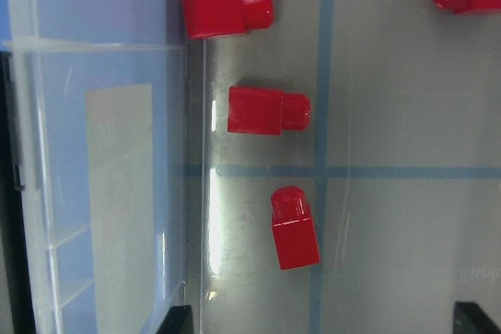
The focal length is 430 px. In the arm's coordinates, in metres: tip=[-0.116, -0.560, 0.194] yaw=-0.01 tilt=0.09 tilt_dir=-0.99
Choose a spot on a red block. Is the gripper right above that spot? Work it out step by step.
Red block: pixel (294, 231)
Spot straight below the gripper: (294, 198)
Gap right in the image ≈ -0.001 m
Gap up in the image ≈ -0.023 m
Image right, in the arm's axes = (cos(yaw), sin(yaw)) = (cos(-0.01), sin(-0.01)) = (1.000, -0.010)
Image up, in the arm's axes = (-sin(yaw), cos(yaw)) = (0.010, 1.000)
Move = gap right · image right + gap up · image up = -0.001 · (1.000, -0.010) + (-0.023) · (0.010, 1.000) = (-0.001, -0.023) m
Goal = tip + move = (-0.116, -0.560) + (-0.001, -0.023) = (-0.117, -0.583) m
Distance to move = √((-0.001)² + (-0.023)²) = 0.023 m
Lined up (within 0.02 m)? 0.023 ≥ 0.02, so no
